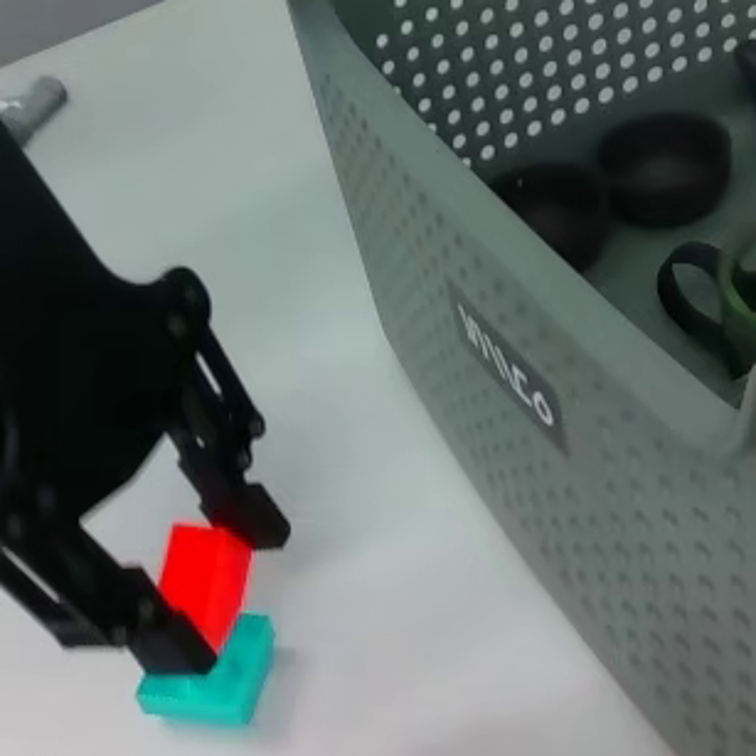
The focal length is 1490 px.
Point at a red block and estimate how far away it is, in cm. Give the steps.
Position in the image: (205, 577)
Edge pixels: (193, 623), (215, 525)
Size in pixels = √((215 − 193)² + (623 − 525)²) = 100 px
Actual size ≈ 2.5 cm
Depth = focal length × actual size / size in pixels = 1490 × 2.5 / 100 = 37.2 cm
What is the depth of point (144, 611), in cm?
34.3
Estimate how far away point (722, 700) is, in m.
0.314
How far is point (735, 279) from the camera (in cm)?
44.3
